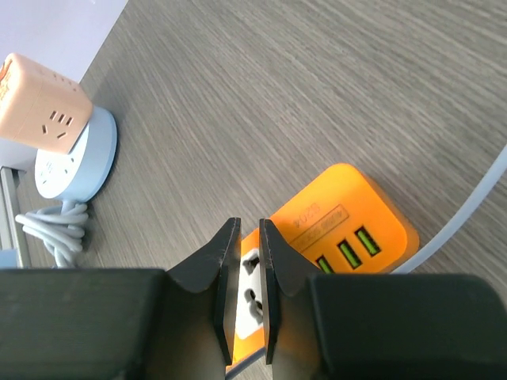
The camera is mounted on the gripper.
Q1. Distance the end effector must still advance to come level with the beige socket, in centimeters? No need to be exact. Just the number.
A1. 12

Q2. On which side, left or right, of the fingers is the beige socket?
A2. left

